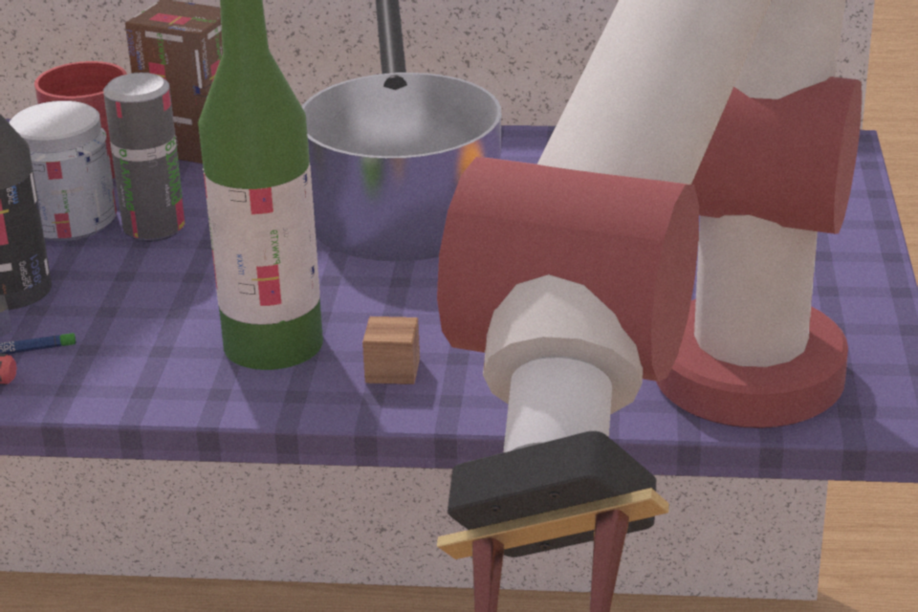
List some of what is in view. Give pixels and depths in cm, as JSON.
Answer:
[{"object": "cube", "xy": [391, 350], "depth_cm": 129.1}, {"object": "pot", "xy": [394, 122], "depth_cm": 157.9}]

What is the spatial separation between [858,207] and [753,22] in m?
0.537

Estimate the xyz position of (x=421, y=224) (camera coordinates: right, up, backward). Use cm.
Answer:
(-3.1, 6.6, -144.8)

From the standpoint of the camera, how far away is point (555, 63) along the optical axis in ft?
5.995

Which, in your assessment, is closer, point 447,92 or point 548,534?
point 548,534

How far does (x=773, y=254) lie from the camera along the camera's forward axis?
120.3cm

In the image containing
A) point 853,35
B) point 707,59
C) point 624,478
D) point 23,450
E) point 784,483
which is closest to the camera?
point 624,478

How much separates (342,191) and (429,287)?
0.106 m

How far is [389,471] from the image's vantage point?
210.9 centimetres

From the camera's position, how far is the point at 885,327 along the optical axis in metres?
1.356

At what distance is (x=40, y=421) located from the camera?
1277 millimetres

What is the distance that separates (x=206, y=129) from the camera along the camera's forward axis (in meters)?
1.246

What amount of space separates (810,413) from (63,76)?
0.770 meters

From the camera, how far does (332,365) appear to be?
1330 mm

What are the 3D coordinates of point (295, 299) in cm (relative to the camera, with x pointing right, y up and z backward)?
(-11.9, 0.5, -130.6)

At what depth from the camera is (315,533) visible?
216.6cm

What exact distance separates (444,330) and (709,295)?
0.358 meters

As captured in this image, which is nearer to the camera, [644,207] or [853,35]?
[644,207]
